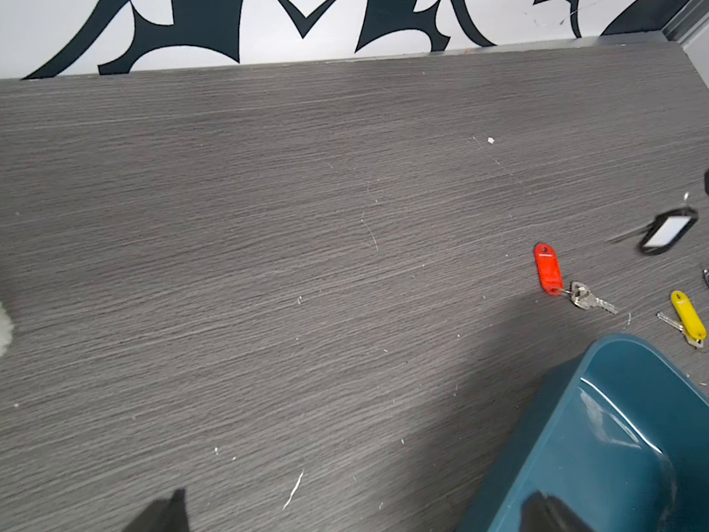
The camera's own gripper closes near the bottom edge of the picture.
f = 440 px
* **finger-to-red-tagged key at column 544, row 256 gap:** 0.39 m
